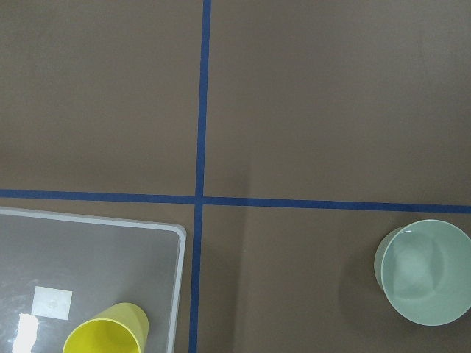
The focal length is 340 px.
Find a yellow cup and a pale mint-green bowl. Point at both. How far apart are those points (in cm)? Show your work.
Yellow cup: pixel (116, 337), depth ≈ 41.0 cm
Pale mint-green bowl: pixel (422, 259), depth ≈ 43.3 cm
Difference across the image ≈ 39.0 cm
Depth difference = 43.3 - 41.0 = 2.3 cm
Distance = sqrt(difference across the image^2 + depth difference^2) = sqrt(39.0^2 + 2.3^2) = 39.1 cm
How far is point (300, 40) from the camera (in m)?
0.439
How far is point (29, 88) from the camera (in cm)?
42.5
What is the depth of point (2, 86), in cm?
42.4
